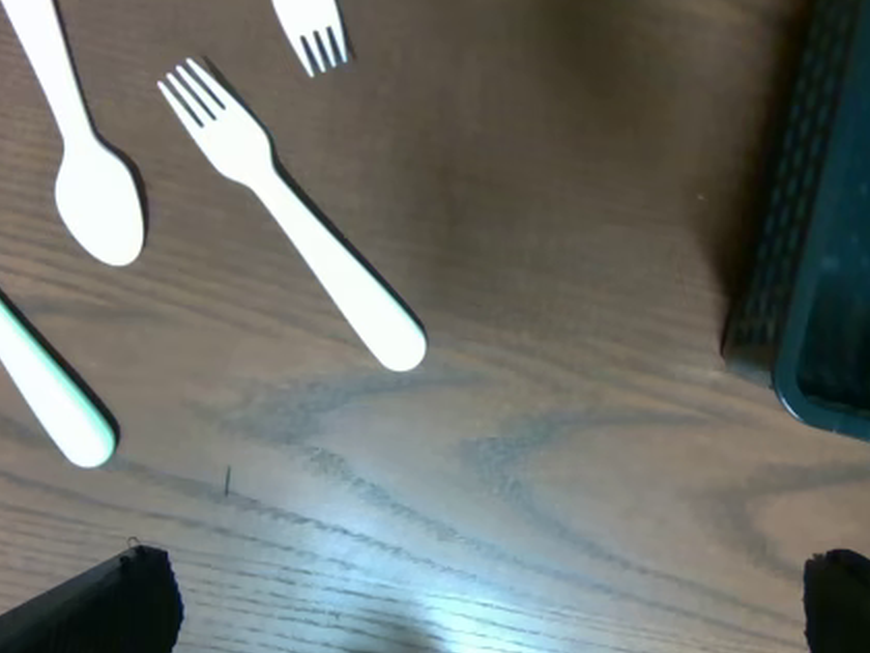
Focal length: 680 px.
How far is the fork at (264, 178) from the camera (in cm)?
30.0
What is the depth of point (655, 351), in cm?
30.3
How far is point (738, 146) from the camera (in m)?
0.305
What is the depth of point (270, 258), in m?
0.296
